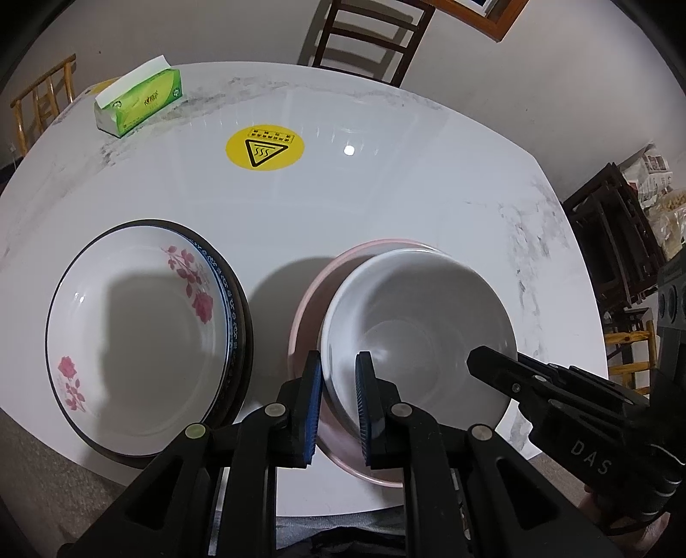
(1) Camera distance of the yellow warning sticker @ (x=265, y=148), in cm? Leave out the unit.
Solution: 27.9
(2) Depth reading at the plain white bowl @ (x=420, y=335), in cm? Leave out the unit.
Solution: 17.8
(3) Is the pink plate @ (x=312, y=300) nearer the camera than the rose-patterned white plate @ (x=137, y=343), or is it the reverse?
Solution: pink plate
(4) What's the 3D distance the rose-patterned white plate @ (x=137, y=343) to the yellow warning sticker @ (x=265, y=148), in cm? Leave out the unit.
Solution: 25.6
